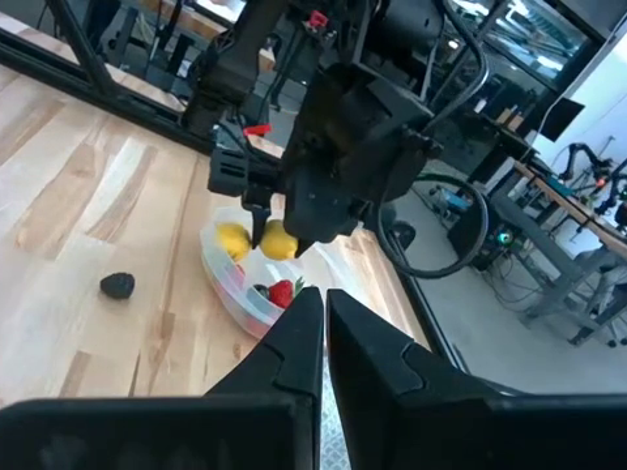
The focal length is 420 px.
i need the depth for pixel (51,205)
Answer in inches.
15.6 inches
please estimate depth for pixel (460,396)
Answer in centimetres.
5.8 centimetres
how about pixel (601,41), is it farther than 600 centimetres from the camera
no
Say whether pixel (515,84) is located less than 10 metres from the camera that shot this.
yes
